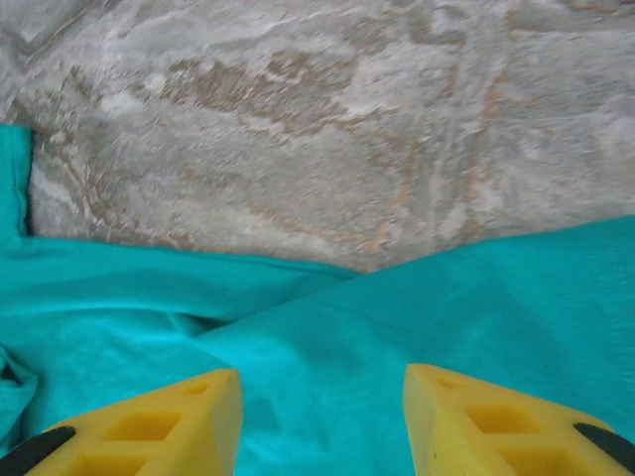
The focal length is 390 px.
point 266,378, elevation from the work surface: 0.7 inches
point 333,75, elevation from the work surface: 0.0 inches
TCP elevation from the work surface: 3.5 inches
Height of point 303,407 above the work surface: 0.6 inches
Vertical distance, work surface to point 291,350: 1.0 inches
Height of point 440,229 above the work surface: 0.0 inches
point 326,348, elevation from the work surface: 0.9 inches
